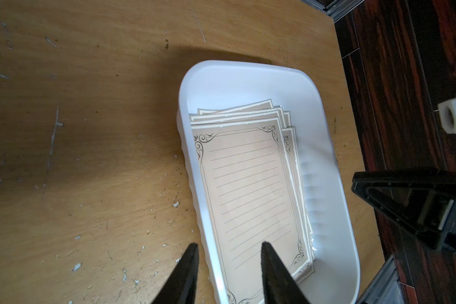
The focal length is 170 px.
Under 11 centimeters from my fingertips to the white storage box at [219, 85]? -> nope
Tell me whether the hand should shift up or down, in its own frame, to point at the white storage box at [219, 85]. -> up
